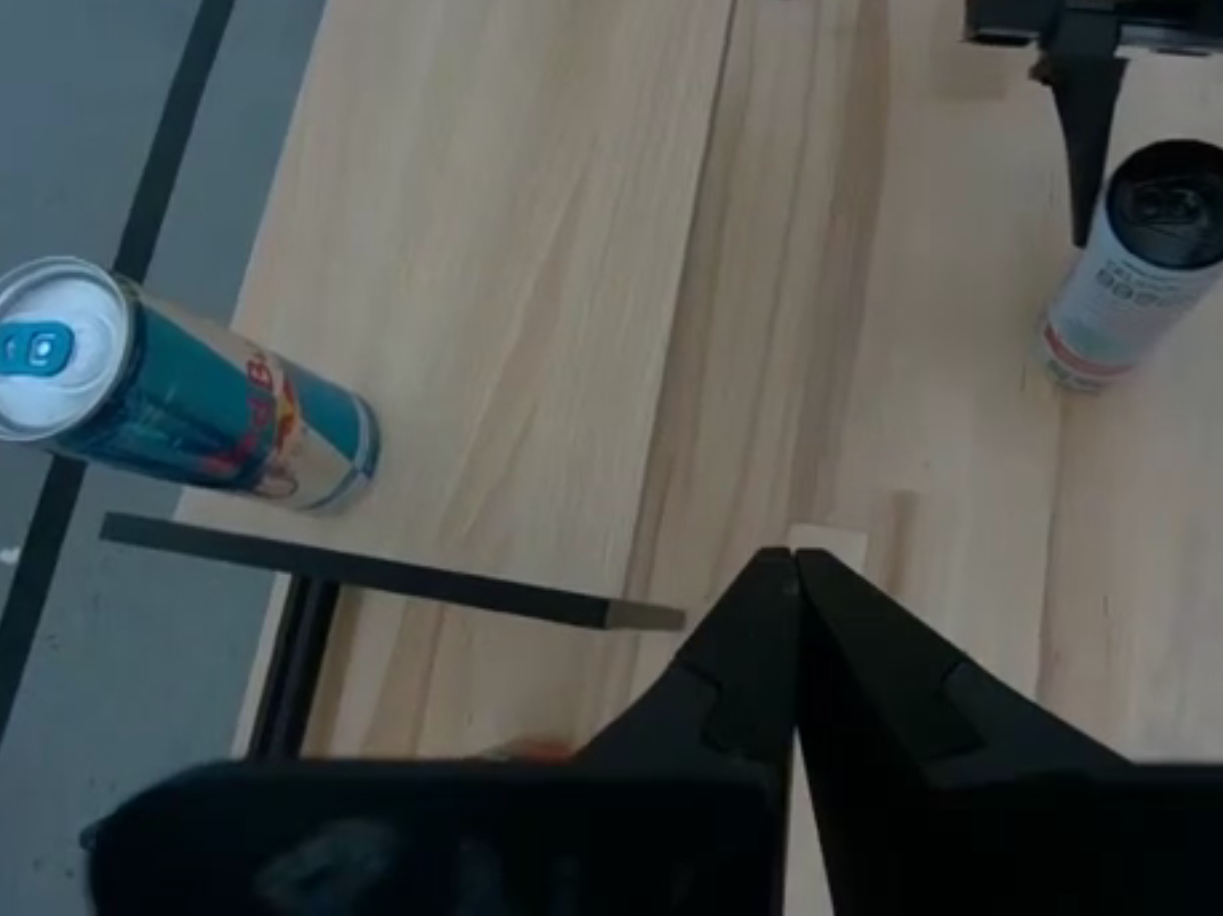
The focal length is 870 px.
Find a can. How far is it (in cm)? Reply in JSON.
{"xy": [102, 377], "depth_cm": 22.4}
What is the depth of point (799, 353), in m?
0.49
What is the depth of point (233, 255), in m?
1.54
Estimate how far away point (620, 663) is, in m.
0.47
